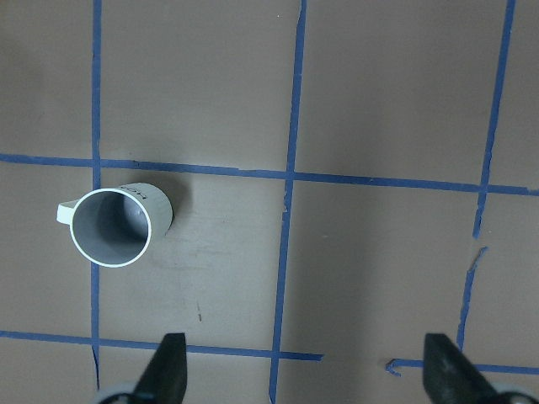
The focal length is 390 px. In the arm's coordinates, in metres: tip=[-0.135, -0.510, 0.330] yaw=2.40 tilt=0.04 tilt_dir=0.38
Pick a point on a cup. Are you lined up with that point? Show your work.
Cup: pixel (114, 223)
Spot straight below the gripper: (285, 212)
Error right in the image ≈ -0.211 m
Error up in the image ≈ -0.009 m
Image right, in the arm's axes = (cos(yaw), sin(yaw)) = (cos(2.40), sin(2.40)) = (-0.737, 0.675)
Image up, in the arm's axes = (-sin(yaw), cos(yaw)) = (-0.675, -0.737)
Move = error right × image right + error up × image up = -0.211 × (-0.737, 0.675) + (-0.009) × (-0.675, -0.737) = (0.162, -0.136) m
Target = tip + move = (-0.135, -0.510) + (0.162, -0.136) = (0.027, -0.646) m
Distance to move = √(0.162² + (-0.136)²) = 0.212 m
Lined up (within 0.02 m)? 0.212 ≥ 0.02, so no
